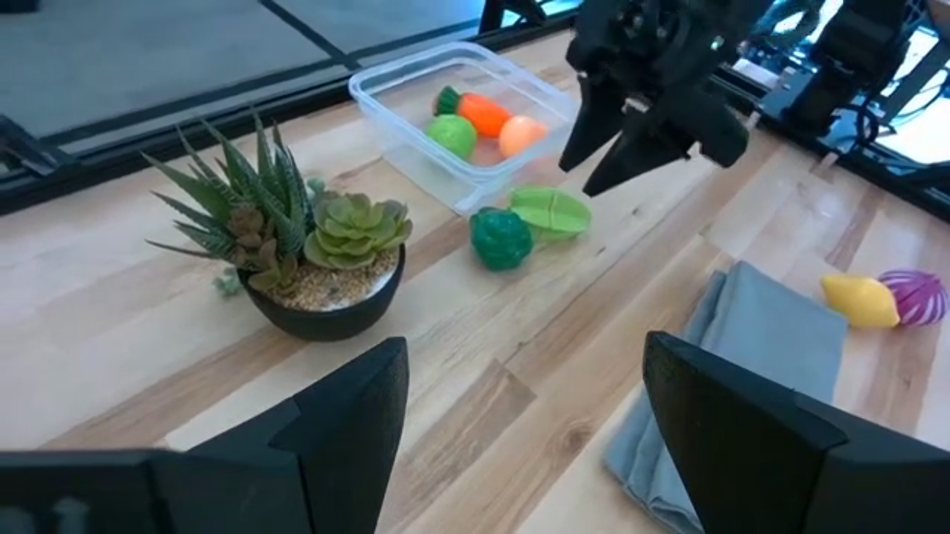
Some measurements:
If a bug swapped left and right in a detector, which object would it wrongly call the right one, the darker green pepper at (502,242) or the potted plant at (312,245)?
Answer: the potted plant
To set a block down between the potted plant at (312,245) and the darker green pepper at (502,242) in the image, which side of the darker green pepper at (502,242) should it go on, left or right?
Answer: left
